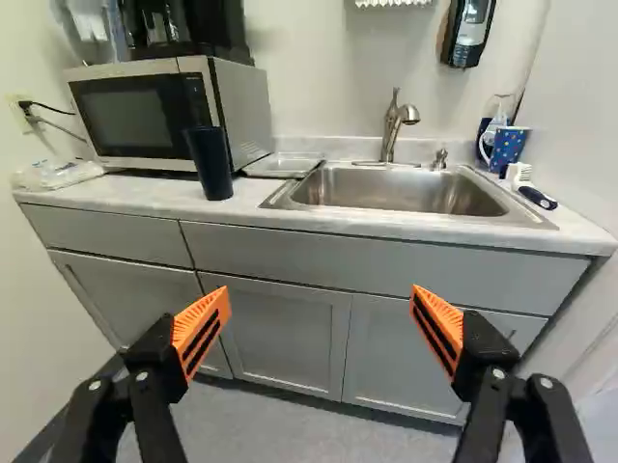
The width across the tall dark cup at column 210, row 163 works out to 75 millimetres.
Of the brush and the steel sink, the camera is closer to the brush.
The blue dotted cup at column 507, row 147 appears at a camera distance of 725 millimetres.
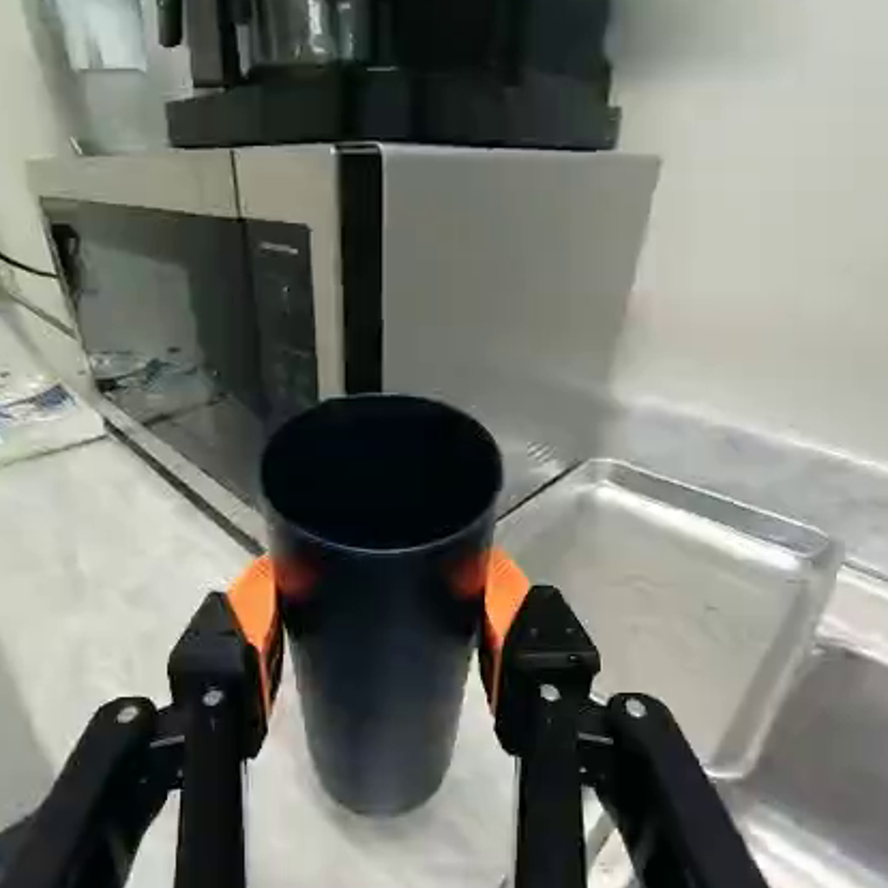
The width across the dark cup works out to 60 millimetres.
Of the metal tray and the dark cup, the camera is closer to the dark cup.
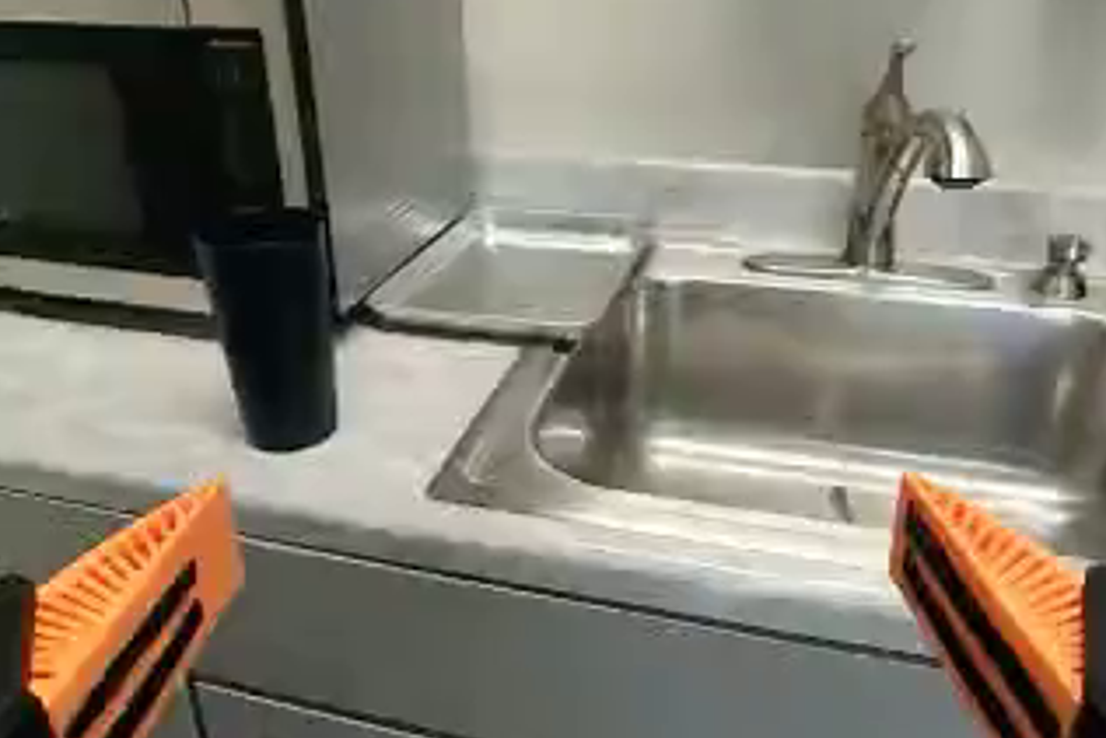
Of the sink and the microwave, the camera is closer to the microwave.
